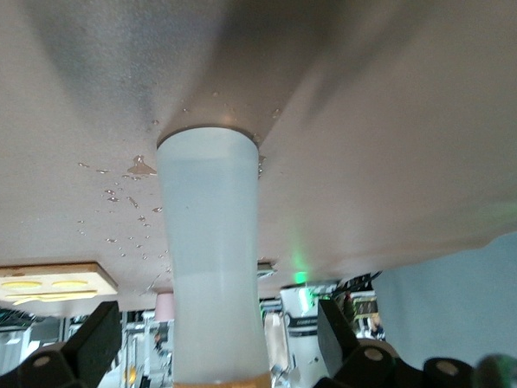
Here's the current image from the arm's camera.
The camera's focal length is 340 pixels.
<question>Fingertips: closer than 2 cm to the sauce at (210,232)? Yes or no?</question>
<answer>no</answer>
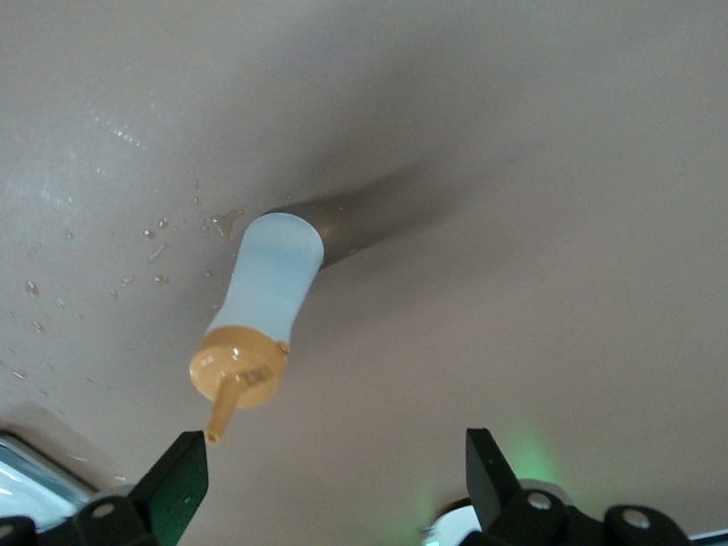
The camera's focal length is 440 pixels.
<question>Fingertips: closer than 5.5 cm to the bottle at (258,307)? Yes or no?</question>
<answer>no</answer>
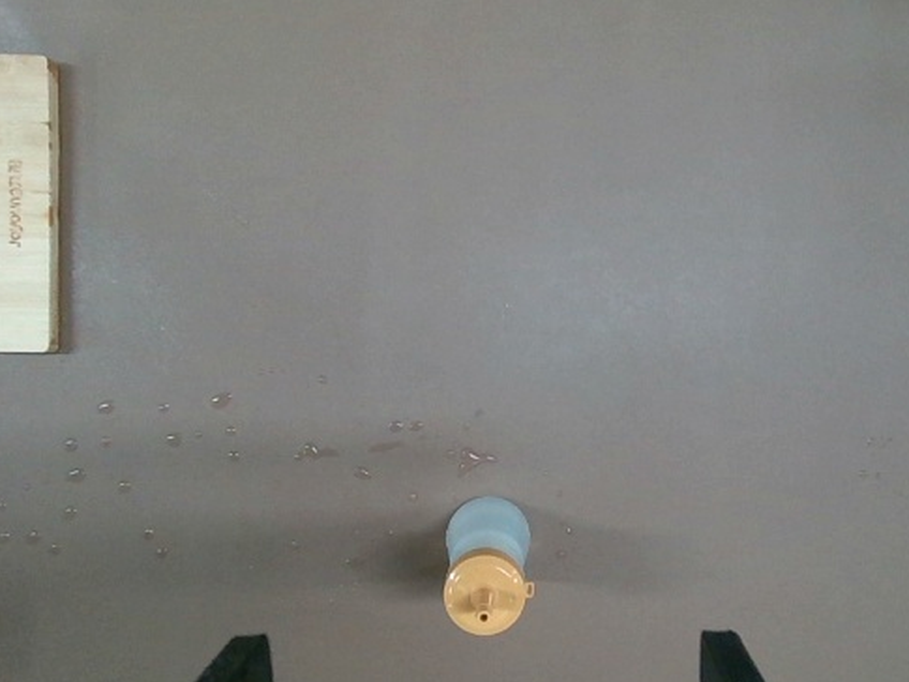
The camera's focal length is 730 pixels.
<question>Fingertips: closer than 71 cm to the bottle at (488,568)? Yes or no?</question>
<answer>yes</answer>
